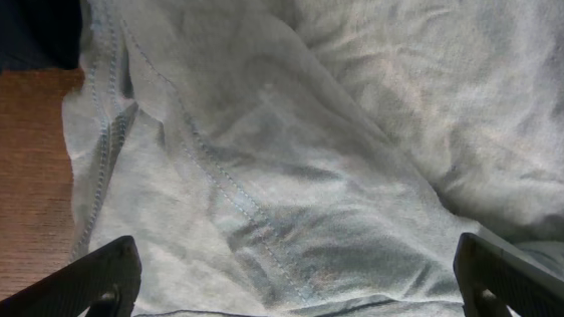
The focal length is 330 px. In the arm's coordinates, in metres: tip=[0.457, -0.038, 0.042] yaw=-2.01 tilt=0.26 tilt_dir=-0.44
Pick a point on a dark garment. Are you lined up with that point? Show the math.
Dark garment: at (30, 22)
Where the gripper would land: (297, 200)
Gap right in the image ~ -0.084 m
Gap up in the image ~ 0.066 m
Image right, in the arm's axes = (cos(yaw), sin(yaw)) = (cos(-2.01), sin(-2.01)) = (-0.425, -0.905)
Image up, in the arm's axes = (-sin(yaw), cos(yaw)) = (0.905, -0.425)
Move = gap right * image right + gap up * image up = -0.084 * (-0.425, -0.905) + 0.066 * (0.905, -0.425) = (0.095, 0.048) m
Target = tip + move = (0.457, -0.038) + (0.095, 0.048) = (0.552, 0.010) m
Distance to move = sqrt(0.095**2 + 0.048**2) = 0.106 m
Lined up (within 0.02 m)? 0.106 >= 0.02, so no
